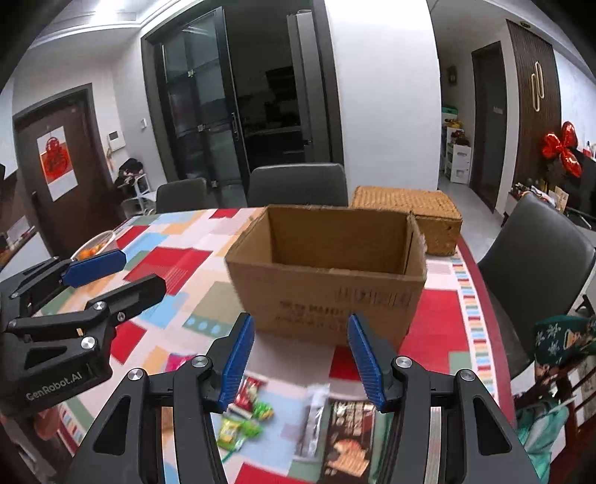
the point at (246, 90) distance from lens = 57.5 in
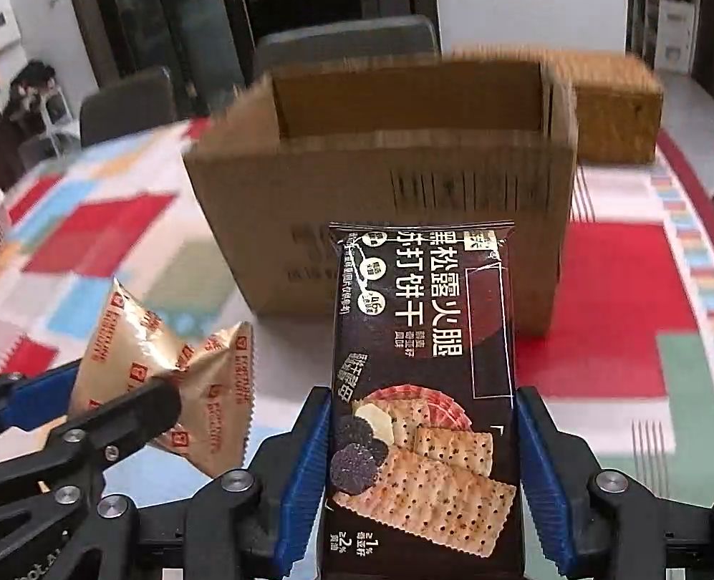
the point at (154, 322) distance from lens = 5.9 in
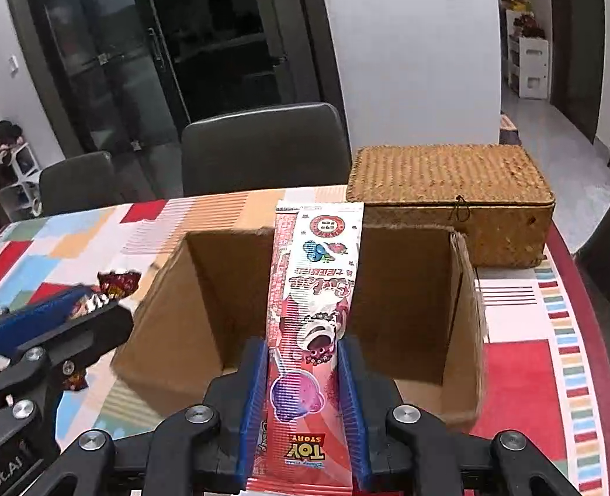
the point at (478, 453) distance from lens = 2.5 in
